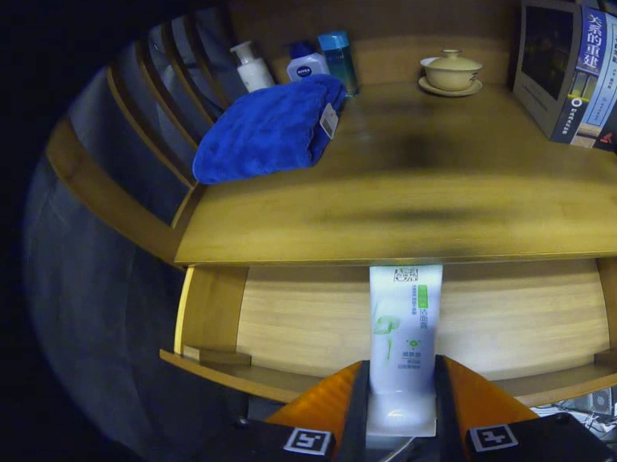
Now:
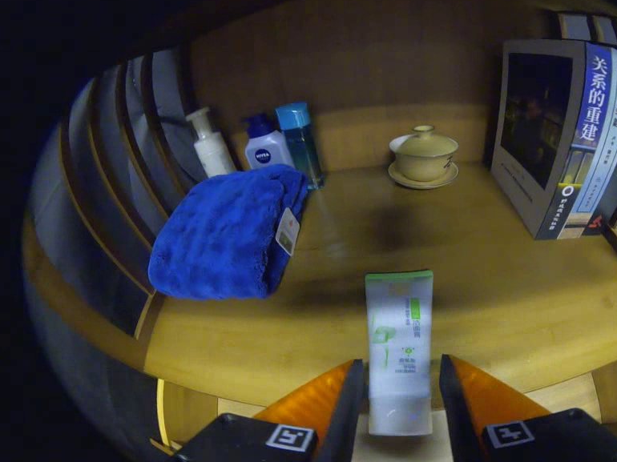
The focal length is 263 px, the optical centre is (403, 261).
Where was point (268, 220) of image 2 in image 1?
[314, 109]
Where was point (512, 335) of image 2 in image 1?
[526, 202]
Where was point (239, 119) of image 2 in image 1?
[281, 47]
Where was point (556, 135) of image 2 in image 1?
[564, 61]
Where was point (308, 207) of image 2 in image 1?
[345, 108]
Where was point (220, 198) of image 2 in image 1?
[266, 101]
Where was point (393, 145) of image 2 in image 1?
[424, 62]
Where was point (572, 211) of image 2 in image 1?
[582, 122]
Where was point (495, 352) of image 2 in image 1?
[511, 213]
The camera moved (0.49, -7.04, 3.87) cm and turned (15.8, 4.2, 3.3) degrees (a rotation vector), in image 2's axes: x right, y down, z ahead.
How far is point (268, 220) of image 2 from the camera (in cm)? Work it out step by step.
Match in image 1: (314, 109)
Lens distortion: too large to triangulate
Estimated depth ≈ 23.3 cm
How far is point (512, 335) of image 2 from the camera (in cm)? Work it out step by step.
Match in image 1: (526, 202)
Lens distortion: too large to triangulate
Estimated depth ≈ 18.4 cm
